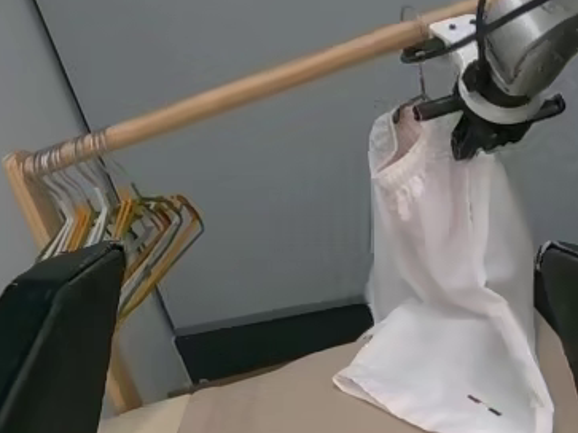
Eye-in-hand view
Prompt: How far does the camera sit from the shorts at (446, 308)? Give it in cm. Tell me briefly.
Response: 61.5 centimetres, roughly.

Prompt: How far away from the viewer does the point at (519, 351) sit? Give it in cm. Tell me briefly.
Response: Estimated at 50.8 centimetres.

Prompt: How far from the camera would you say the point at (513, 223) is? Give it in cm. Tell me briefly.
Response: Somewhere near 55.5 centimetres.

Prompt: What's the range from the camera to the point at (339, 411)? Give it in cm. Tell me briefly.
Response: About 57.5 centimetres.

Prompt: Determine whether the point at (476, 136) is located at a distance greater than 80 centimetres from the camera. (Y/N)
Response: N

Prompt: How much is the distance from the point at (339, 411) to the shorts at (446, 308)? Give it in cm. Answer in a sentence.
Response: I'd say 14.6 centimetres.

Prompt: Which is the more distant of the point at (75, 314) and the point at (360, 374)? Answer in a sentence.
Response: The more distant is the point at (360, 374).

